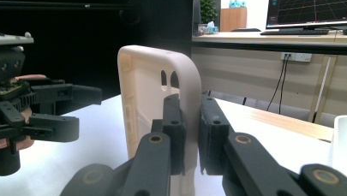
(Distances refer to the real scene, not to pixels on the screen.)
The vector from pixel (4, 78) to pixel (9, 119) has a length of 5.8cm.
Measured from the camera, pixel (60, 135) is 19.1cm away.
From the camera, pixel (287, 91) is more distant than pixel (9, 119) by 119.5cm.
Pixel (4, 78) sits 19.4cm from the camera.
